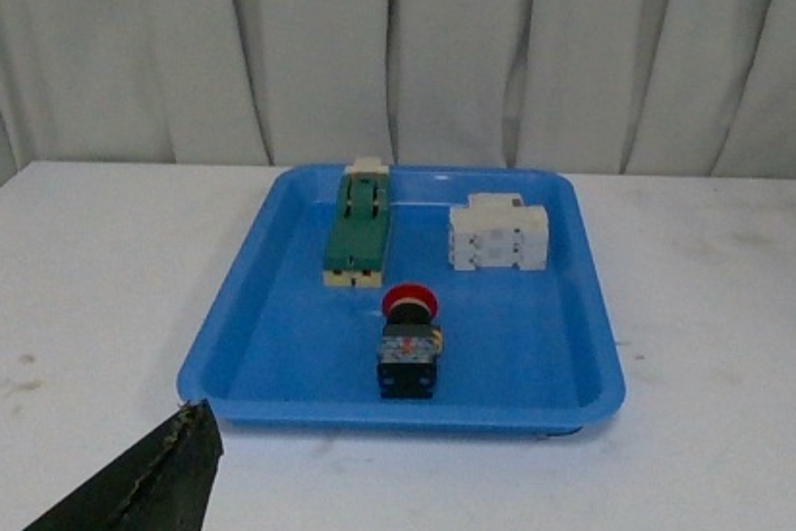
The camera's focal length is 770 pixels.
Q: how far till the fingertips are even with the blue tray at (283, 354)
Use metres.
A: That'd be 0.343 metres.
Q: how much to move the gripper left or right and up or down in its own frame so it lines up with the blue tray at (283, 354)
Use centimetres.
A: In the gripper's own frame, pointing the fingers straight at the blue tray at (283, 354) calls for a shift of 12.0 centimetres left and 25.4 centimetres down.
